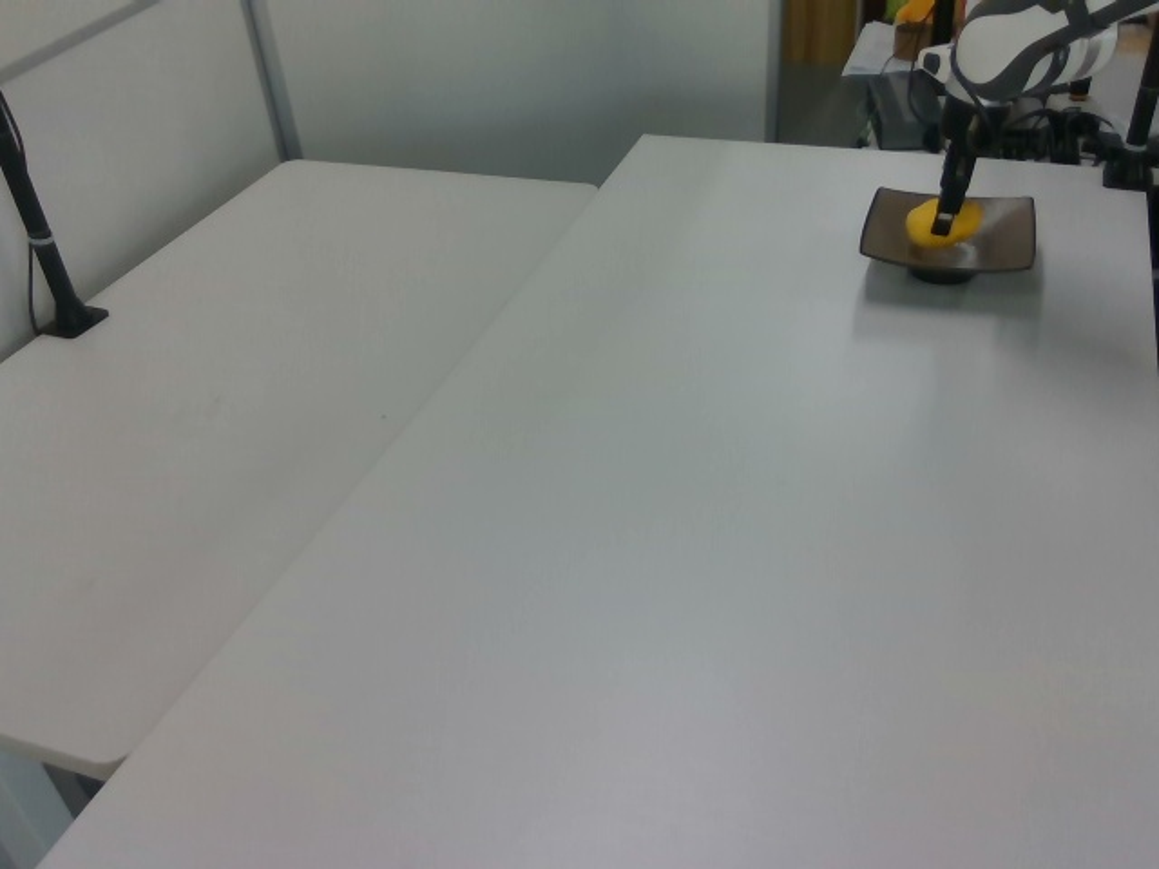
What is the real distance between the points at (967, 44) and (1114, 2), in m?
0.158
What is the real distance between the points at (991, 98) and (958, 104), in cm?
15.2
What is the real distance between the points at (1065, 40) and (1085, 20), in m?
0.027
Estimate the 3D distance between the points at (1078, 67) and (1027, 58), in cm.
9.6
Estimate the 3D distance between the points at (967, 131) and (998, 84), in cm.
17.7
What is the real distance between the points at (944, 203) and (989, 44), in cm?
26.0
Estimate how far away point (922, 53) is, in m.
1.353
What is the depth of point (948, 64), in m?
1.308
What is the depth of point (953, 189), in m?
1.352
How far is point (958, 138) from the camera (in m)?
1.336
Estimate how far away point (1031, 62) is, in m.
1.120
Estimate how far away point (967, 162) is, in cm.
134.6
